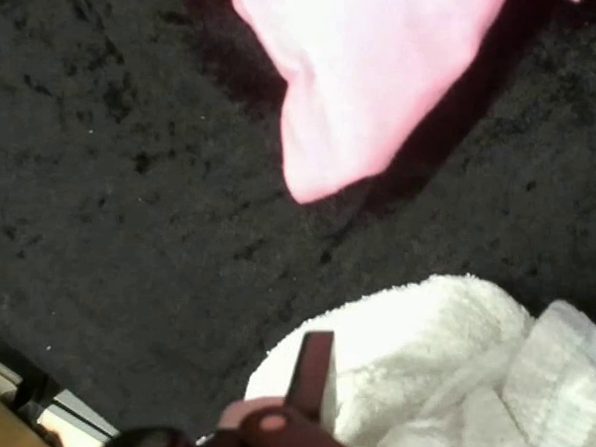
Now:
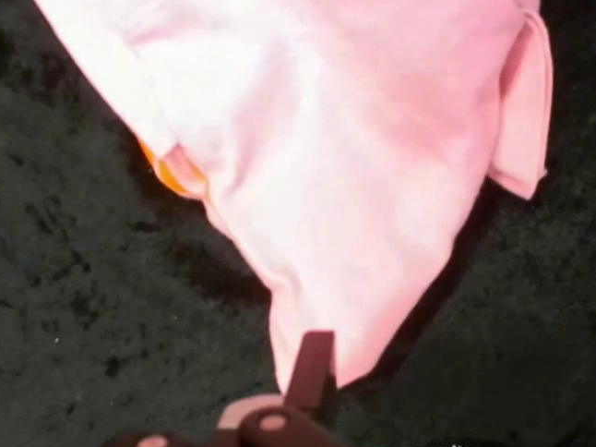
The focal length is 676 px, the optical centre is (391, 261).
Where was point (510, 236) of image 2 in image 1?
[557, 55]
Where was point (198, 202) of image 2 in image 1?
out of view
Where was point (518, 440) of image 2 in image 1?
[537, 277]
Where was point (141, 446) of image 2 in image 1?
on the gripper
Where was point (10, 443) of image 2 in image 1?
[48, 230]
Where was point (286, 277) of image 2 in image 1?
[300, 64]
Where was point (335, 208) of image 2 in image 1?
out of view
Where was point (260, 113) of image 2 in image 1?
out of view
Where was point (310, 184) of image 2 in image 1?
out of view
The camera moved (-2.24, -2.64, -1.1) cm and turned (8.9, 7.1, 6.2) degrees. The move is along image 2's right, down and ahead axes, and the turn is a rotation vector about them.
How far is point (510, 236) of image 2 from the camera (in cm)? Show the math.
In image 1: (557, 55)
Lens distortion: small
With the camera's turn undone = (557, 55) rotated by (-8.9, -7.1, -6.2) degrees = (450, 157)
Shift in y = 157 - 236 = -79 px
Pixels from centre = 157 - 261 = -104 px
Depth = (focal length * move down - pixels from centre * move ahead) / shift = (676 * (-2.64) - (-104) * (-1.1)) / (-79) = (-1784.64 - 114.4) / (-79) = -1899.04 / (-79) = 24.0 cm
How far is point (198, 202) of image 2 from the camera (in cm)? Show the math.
In image 1: out of view, so can't triangulate
Estimated depth ≈ 25.0 cm
